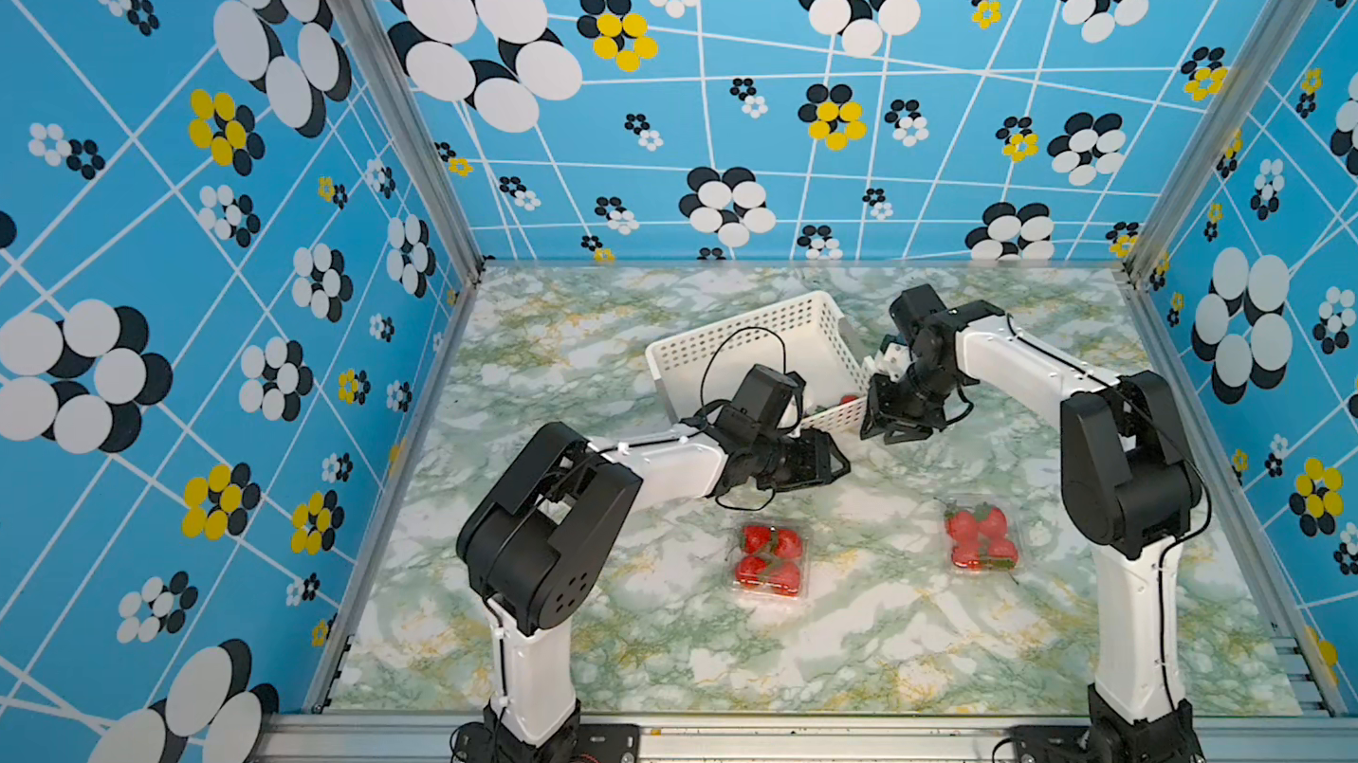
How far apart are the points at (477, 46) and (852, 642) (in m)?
0.917
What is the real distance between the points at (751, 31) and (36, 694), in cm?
96.4
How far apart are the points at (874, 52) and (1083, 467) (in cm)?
64.9
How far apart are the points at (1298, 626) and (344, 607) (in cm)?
122.8
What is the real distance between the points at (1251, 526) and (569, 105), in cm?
114.0
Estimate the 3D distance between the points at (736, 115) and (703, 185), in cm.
14.8
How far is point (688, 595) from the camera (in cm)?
87.0
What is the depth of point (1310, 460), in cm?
88.3
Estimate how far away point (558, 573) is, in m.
0.490
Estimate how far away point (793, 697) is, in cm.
80.0
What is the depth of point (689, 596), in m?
0.870
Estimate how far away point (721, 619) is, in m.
0.853
